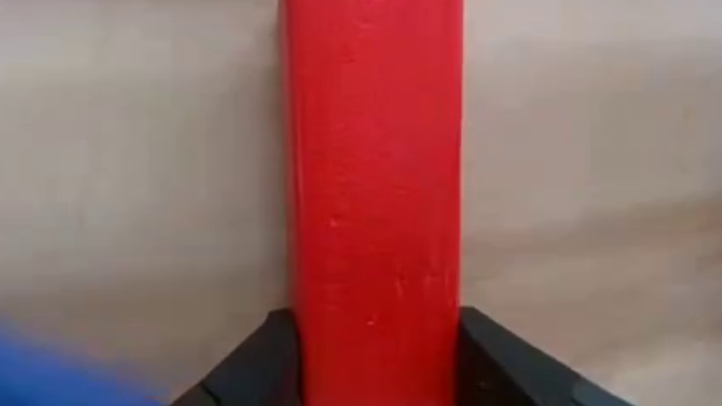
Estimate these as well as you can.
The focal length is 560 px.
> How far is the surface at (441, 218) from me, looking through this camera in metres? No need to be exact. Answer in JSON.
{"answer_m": 0.10}
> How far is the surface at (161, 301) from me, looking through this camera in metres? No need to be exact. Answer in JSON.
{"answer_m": 0.10}
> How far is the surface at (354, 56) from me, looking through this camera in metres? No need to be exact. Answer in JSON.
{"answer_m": 0.09}
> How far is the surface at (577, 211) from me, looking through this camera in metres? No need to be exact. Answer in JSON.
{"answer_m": 0.12}
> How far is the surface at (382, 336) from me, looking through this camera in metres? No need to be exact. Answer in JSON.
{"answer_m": 0.10}
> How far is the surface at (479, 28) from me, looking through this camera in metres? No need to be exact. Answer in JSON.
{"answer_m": 0.11}
